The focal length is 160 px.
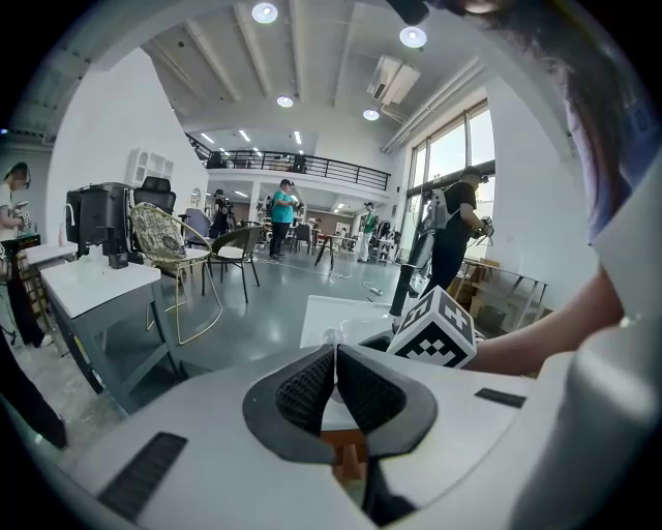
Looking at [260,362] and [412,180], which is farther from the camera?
[412,180]

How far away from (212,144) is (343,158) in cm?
542.1

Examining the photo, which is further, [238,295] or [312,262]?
[312,262]

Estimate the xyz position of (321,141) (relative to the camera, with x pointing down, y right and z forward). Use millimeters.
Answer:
(-4737, -478, 4896)

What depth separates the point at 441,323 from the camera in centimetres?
11.9

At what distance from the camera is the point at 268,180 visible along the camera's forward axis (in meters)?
5.166

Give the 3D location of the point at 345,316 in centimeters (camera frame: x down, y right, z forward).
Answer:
(14.8, 3.7, 46.7)

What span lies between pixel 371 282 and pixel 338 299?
2249mm

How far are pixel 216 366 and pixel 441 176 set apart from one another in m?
5.204

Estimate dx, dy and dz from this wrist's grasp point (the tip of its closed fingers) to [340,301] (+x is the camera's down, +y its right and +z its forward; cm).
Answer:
(6.6, 1.6, 43.3)

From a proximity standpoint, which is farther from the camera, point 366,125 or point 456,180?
point 366,125

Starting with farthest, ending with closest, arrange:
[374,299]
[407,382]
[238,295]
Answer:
[374,299] → [238,295] → [407,382]

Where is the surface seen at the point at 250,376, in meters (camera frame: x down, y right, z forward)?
(0.052, -0.040, 0.061)

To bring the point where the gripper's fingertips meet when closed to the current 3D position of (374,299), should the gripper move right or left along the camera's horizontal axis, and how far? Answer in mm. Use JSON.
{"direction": "right", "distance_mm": 524}

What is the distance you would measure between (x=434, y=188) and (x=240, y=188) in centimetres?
688.3

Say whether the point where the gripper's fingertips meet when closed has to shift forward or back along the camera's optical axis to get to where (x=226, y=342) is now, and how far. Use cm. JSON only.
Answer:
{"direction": "forward", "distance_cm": 69.2}

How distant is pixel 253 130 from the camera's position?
4.684 meters

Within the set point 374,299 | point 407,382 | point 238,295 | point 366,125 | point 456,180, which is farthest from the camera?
point 366,125

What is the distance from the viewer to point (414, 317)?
0.159 meters

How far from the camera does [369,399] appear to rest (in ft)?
0.234

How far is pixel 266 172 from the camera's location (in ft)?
16.472

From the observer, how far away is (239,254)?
1.279 meters

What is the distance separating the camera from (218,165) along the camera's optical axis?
15.684ft

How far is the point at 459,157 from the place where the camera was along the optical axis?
2.659 m

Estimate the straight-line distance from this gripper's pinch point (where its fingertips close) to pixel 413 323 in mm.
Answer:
83

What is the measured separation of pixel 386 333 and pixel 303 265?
111.82 inches

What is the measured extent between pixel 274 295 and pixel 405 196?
17.330ft
